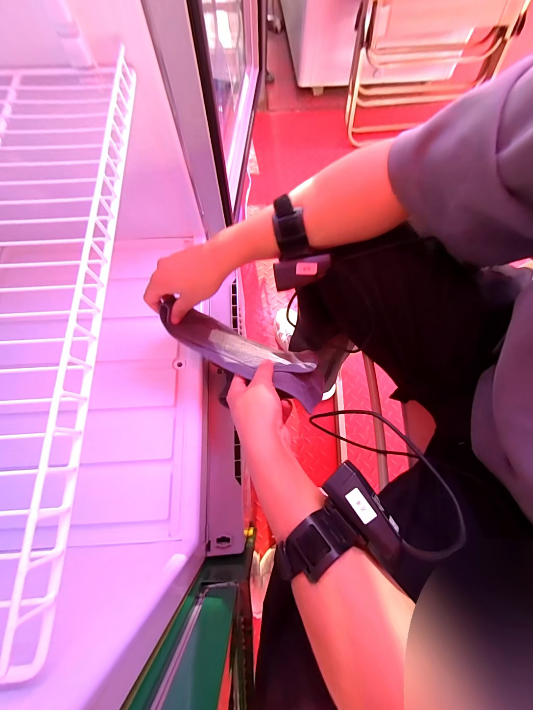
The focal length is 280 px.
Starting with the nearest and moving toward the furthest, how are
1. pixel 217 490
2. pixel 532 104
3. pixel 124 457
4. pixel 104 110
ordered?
pixel 532 104, pixel 104 110, pixel 124 457, pixel 217 490

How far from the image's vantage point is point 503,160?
21.9 cm

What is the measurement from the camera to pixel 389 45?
1.006 metres

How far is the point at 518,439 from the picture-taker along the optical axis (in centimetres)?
25.1

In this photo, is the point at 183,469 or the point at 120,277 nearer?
the point at 183,469

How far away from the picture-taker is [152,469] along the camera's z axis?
16.82 inches

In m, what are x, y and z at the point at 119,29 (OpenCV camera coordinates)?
(-0.148, -0.328, 0.284)

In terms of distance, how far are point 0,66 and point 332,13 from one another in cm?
131.3

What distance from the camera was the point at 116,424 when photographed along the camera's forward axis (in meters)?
0.447

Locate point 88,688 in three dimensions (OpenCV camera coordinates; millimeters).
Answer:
(-99, 185, 156)

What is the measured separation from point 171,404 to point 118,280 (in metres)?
0.259

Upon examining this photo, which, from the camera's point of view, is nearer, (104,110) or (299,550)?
(299,550)

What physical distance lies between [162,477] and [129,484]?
0.165 feet

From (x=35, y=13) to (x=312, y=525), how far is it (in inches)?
20.74

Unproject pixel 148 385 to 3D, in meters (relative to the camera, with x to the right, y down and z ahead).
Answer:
(-0.194, 0.050, 0.465)

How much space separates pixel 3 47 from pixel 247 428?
0.458 m

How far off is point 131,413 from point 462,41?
64.96 inches

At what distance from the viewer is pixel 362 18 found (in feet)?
3.012

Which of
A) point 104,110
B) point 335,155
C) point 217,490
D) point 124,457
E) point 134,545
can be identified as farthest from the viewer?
point 335,155

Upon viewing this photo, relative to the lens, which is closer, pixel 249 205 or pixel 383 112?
pixel 249 205

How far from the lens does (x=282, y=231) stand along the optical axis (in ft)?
1.034

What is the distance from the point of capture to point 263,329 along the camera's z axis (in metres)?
0.901

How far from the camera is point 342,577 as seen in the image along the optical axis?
202 millimetres
